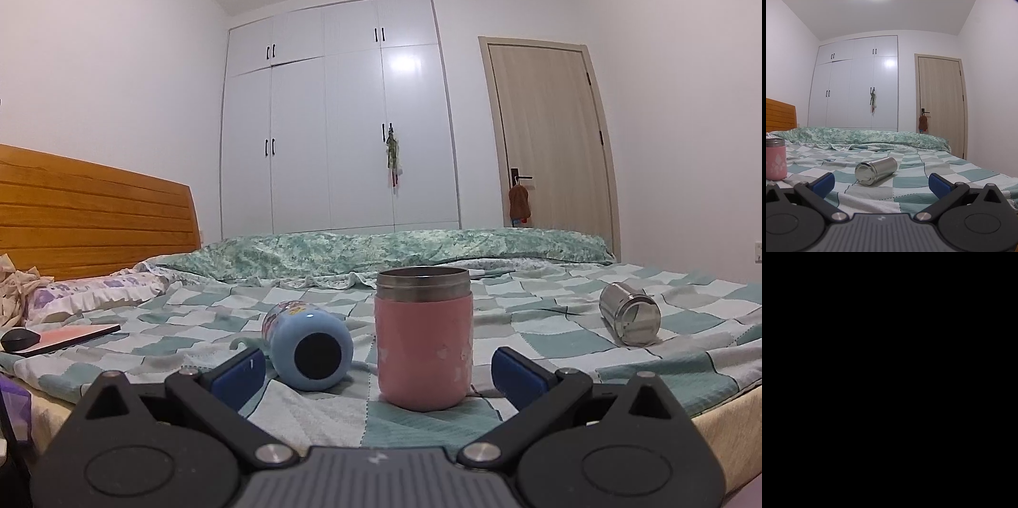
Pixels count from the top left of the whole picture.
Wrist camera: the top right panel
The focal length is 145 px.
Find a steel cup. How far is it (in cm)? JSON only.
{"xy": [876, 170], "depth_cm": 35.7}
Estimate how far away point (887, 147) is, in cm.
110.3
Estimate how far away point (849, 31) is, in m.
2.363
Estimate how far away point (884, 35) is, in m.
2.381
